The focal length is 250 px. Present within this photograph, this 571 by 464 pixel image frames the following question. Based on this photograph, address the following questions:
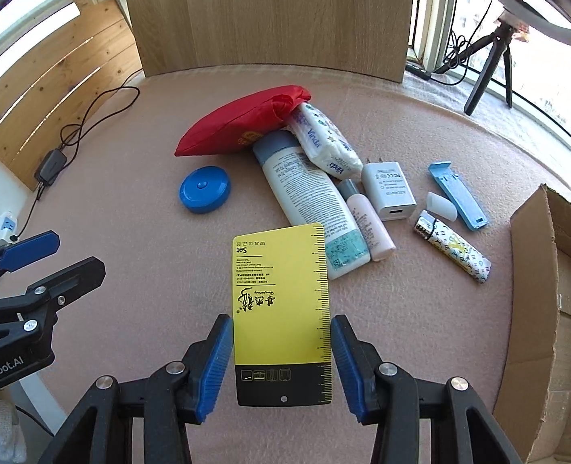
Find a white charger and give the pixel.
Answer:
[388,191]

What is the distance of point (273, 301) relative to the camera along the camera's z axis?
119 millimetres

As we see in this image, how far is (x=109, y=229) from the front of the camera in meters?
0.23

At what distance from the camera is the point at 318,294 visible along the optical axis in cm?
12.0

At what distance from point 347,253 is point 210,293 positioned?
0.356 feet

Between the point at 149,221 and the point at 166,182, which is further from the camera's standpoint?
the point at 166,182

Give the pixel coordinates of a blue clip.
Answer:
(457, 197)

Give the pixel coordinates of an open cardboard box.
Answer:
(553,299)

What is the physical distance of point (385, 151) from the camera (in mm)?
237

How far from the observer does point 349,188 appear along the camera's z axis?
20.0 cm

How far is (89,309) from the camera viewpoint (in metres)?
0.19

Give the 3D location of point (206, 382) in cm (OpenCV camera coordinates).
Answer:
(-2.7, 5.1, 7.1)

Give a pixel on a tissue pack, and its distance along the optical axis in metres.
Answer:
[322,140], 0.181 metres

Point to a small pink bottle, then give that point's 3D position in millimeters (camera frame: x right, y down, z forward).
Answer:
(368, 226), at (61, -4, 177)

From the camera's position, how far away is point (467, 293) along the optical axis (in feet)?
0.53

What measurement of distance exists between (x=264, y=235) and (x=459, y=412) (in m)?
0.12

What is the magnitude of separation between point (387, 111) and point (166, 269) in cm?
30.6

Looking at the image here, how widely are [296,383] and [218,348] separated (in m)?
0.04

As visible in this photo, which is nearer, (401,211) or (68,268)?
(68,268)

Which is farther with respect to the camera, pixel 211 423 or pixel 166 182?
pixel 166 182

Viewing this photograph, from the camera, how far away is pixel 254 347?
0.365 ft

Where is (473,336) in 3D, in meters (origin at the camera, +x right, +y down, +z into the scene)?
(0.151, 0.078, 0.143)

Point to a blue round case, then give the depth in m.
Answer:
[204,194], 0.215 m
